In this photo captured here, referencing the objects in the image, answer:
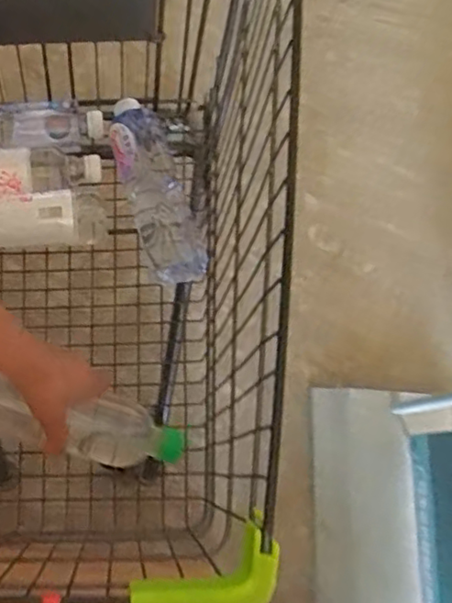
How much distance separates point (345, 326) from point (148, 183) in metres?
0.566

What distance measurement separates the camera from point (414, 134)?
126.7 cm

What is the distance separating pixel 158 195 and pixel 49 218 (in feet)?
0.438

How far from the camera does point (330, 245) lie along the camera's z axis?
117.8 centimetres

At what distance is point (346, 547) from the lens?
1.047 m

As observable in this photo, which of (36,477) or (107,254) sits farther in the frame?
(107,254)

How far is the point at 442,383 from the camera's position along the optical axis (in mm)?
1164

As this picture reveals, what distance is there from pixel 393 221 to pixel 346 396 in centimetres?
34.9

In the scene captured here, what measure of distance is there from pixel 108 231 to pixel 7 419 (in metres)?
0.262

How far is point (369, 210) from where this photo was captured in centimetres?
120.7

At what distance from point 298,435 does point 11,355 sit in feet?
2.472

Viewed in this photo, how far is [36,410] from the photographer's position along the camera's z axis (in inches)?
18.43

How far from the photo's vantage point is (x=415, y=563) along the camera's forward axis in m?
1.011

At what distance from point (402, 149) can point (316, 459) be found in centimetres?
61.1

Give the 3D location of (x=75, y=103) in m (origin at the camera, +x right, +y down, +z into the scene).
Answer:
(-0.181, -0.236, 0.695)

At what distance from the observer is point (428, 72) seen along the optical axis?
127.3 cm

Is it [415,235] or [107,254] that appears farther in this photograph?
[415,235]

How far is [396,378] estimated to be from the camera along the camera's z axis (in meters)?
1.155

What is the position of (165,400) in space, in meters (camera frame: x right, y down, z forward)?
(-0.068, 0.104, 0.635)

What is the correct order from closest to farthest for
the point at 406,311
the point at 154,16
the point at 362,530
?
the point at 154,16, the point at 362,530, the point at 406,311

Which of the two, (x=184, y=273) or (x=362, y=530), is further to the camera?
(x=362, y=530)

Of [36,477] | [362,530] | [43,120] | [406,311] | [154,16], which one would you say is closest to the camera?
[36,477]

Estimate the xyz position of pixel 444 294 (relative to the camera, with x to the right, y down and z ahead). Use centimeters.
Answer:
(37.0, -1.4, 118.9)
